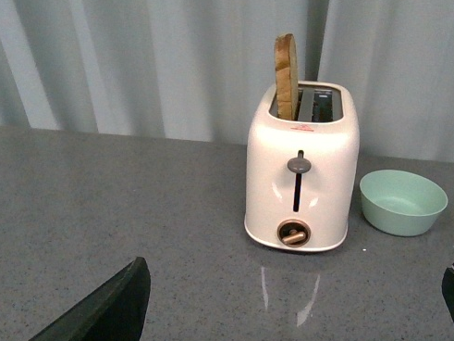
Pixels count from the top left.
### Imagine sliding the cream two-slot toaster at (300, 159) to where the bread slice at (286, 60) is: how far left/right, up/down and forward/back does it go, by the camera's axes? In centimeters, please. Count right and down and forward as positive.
(-1.1, -11.5, 4.4)

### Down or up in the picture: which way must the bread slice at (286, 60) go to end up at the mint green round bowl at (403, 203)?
down

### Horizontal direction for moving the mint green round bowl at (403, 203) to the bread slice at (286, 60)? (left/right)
left

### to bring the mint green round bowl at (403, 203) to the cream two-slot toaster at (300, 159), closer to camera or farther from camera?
closer

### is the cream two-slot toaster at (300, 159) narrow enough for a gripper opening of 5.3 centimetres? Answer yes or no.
No

